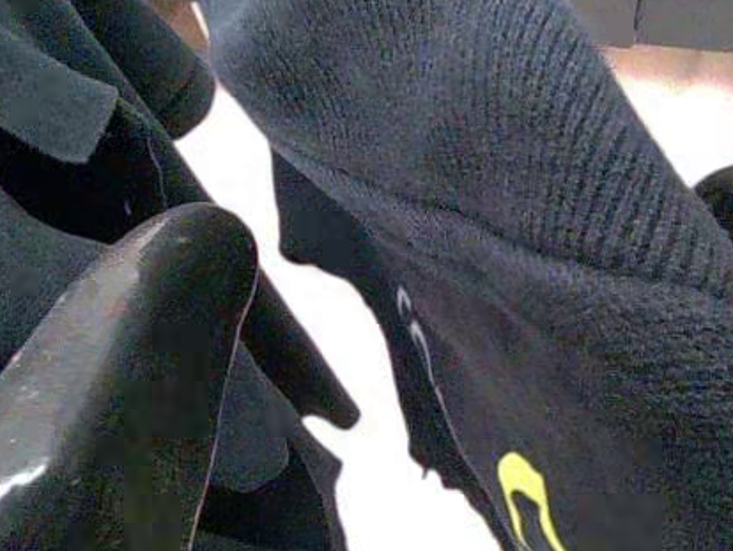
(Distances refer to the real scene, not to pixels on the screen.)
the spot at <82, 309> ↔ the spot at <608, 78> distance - 2 inches
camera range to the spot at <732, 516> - 2 inches
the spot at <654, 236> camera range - 2 inches
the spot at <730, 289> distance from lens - 2 inches
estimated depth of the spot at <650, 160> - 2 inches
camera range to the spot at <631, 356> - 2 inches
